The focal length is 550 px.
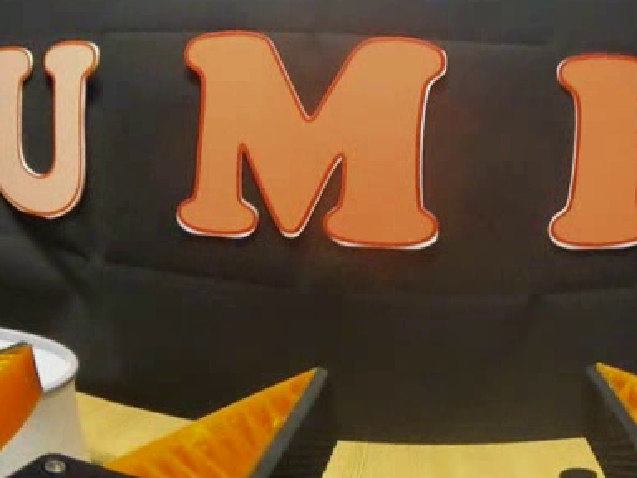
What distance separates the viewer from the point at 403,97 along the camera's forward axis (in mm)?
532

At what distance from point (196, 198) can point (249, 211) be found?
0.214 ft

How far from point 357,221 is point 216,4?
33.7 cm

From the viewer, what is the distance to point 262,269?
1.963 ft

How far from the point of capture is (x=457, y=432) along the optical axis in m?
0.60

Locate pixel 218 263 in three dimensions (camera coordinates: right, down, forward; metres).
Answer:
(-0.116, 0.034, 0.607)

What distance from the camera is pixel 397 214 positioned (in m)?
0.55

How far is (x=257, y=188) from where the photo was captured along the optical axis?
58.0 centimetres

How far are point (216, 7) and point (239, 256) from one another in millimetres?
330

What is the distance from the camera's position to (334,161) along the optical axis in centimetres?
55.3

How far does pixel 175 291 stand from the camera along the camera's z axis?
0.63 metres

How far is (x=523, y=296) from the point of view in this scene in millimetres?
549

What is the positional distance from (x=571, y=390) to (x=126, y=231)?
1.863 feet

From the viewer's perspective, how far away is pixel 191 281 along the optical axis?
0.62 metres

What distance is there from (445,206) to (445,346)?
0.18 metres

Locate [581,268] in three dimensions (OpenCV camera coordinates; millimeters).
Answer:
(283, 45, 532)

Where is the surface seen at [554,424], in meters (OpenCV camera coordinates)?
(0.268, 0.273, 0.576)

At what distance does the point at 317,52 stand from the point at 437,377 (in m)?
0.44
